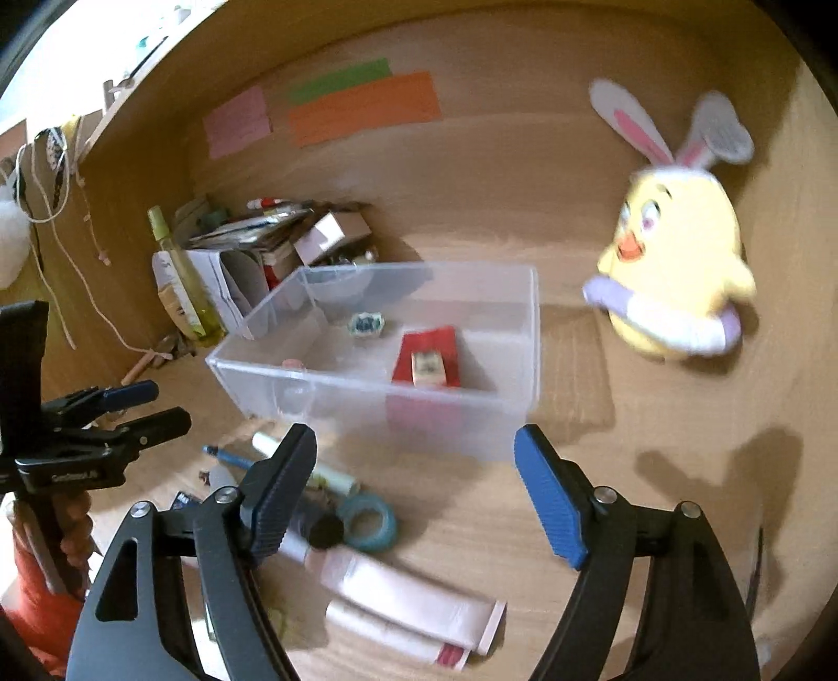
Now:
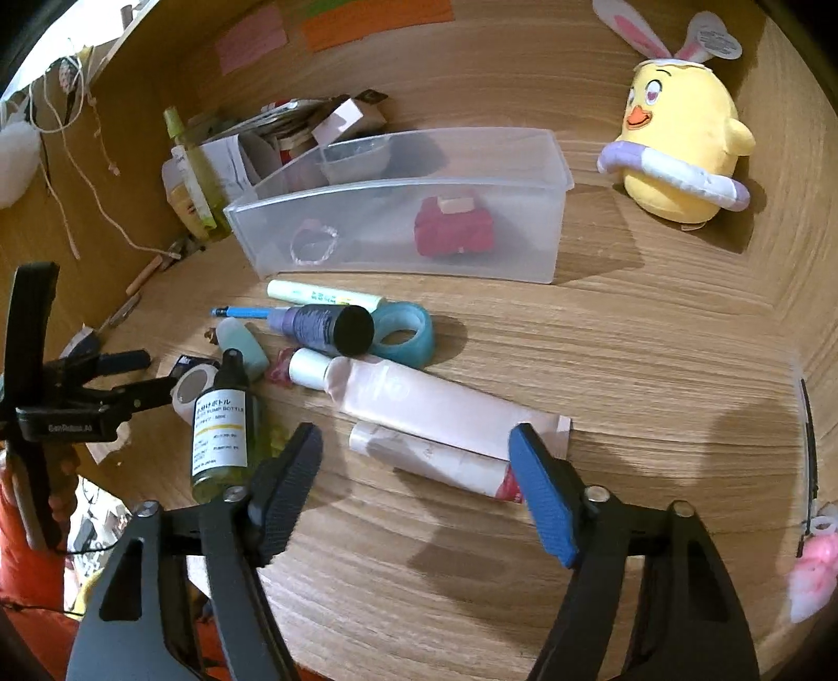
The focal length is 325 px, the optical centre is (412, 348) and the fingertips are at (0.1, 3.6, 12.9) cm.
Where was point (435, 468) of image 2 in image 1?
[390, 643]
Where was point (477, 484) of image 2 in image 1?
[422, 655]
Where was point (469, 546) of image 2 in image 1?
out of view
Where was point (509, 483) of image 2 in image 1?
[445, 655]
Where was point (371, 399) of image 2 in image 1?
[342, 581]
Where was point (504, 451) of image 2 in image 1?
[444, 629]
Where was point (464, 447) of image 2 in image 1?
[413, 628]
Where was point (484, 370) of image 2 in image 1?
[438, 558]
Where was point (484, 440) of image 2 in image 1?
[430, 621]
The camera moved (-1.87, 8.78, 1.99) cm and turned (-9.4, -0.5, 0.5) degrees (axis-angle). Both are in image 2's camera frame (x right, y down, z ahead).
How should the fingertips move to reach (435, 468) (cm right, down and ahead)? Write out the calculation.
In image 1: (390, 643)
Lens distortion: too large to triangulate
Estimated depth ≈ 12.4 cm
Right of the camera ≈ 0.9 cm
Down from the camera ≈ 4.8 cm
From the fingertips = (right, down, depth) − fingertips = (0.9, 4.8, 12.4) − (0.1, 3.6, 12.9) = (0.8, 1.2, -0.5) cm
Between the fingers? yes
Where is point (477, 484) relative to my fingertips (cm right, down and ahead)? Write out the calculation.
In image 1: (422, 655)
Lens distortion: too large to triangulate
Estimated depth ≈ 11.7 cm
Right of the camera ≈ 2.5 cm
Down from the camera ≈ 5.3 cm
From the fingertips = (right, down, depth) − fingertips = (2.5, 5.3, 11.7) − (0.1, 3.6, 12.9) = (2.4, 1.7, -1.2) cm
Between the fingers? maybe
